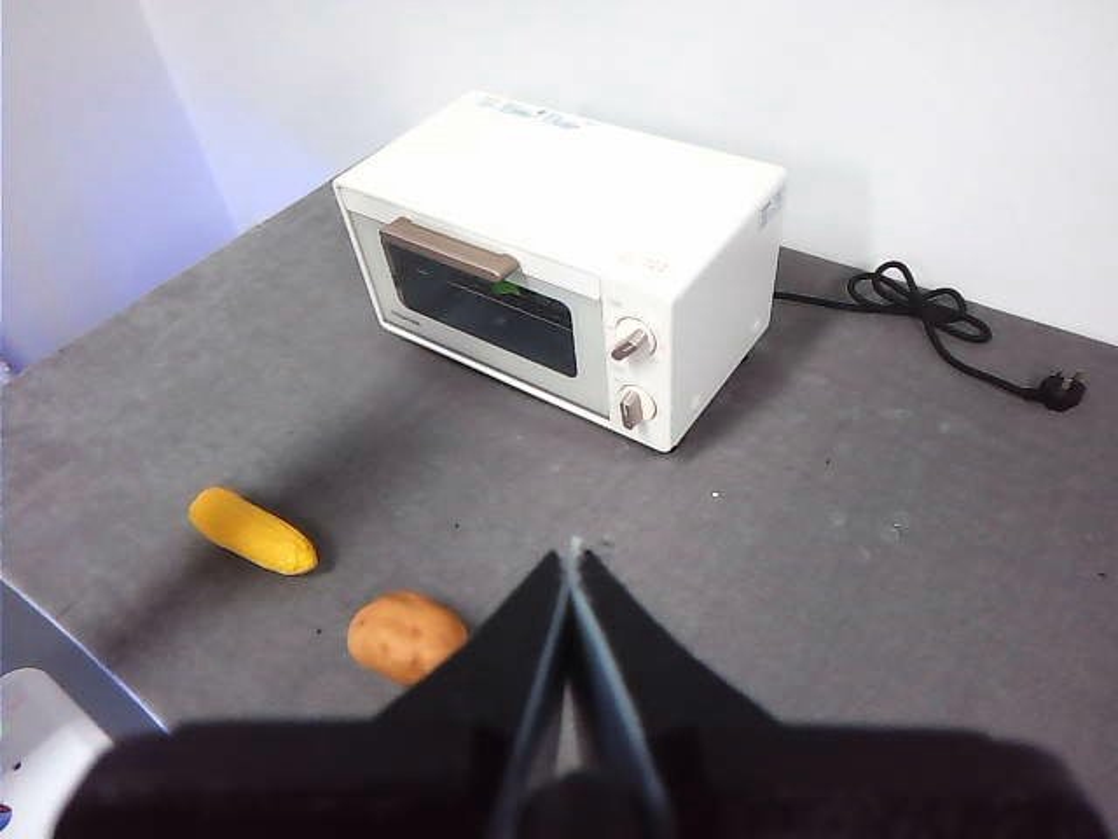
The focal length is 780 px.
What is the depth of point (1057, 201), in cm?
73.8
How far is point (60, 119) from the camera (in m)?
1.33
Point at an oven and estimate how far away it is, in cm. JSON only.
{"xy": [577, 194], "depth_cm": 67.7}
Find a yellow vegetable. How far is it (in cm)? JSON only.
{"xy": [252, 528], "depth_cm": 66.3}
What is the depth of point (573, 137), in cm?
74.4
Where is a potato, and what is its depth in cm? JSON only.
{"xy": [406, 637], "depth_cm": 56.7}
